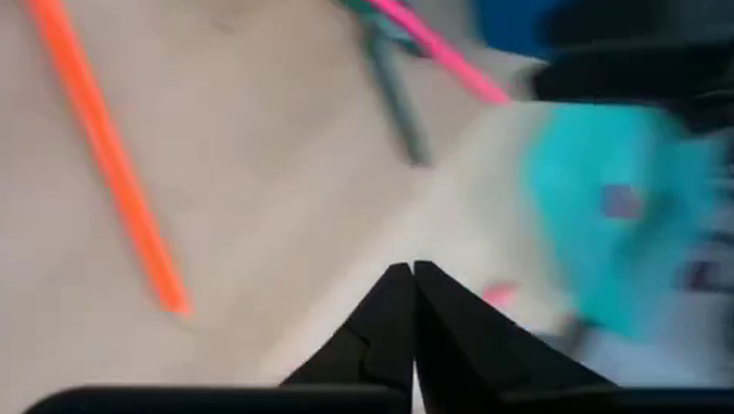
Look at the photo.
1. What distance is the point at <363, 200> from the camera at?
Roughly 26.8 cm.
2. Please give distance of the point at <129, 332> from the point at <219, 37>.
Estimated: 12.1 cm.
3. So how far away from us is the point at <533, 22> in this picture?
Looks like 26.3 cm.
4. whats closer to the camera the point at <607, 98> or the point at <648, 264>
Closer: the point at <607, 98>
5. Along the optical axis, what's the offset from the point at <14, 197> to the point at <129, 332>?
It's 3.9 cm deeper.
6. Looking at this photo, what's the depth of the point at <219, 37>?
Roughly 19.2 cm.
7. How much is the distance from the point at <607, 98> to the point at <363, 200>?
roughly 12.6 cm
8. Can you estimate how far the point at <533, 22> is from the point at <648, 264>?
Close to 36.5 cm.
